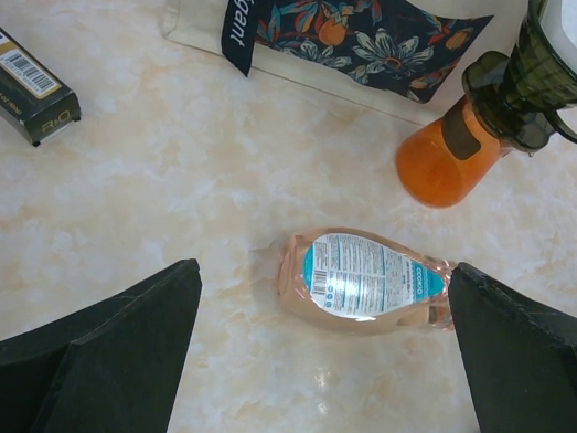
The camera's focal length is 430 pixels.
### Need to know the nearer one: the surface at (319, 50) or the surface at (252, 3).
The surface at (252, 3)

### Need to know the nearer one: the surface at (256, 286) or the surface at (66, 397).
The surface at (66, 397)

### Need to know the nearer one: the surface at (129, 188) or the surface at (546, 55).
The surface at (546, 55)

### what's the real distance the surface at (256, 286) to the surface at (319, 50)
9.7 inches

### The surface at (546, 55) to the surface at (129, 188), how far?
12.9 inches

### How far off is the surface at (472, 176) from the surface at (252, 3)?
10.0 inches

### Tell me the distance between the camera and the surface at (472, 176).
16.0 inches

